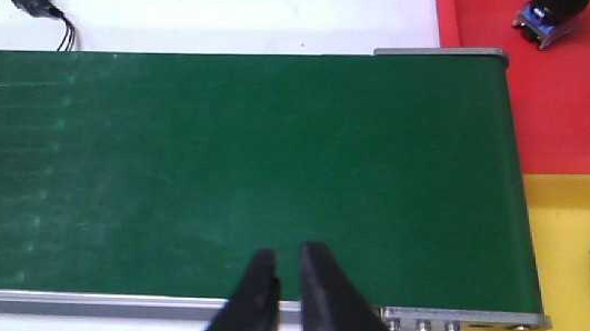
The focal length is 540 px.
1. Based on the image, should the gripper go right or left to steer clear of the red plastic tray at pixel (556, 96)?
left
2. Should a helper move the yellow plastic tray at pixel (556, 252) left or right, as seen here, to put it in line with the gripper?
left
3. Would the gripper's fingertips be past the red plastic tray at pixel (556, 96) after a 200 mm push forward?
no
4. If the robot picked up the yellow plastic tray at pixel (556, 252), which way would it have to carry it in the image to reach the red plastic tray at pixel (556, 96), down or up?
up
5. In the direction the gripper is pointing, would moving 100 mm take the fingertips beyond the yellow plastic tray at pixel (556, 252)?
no
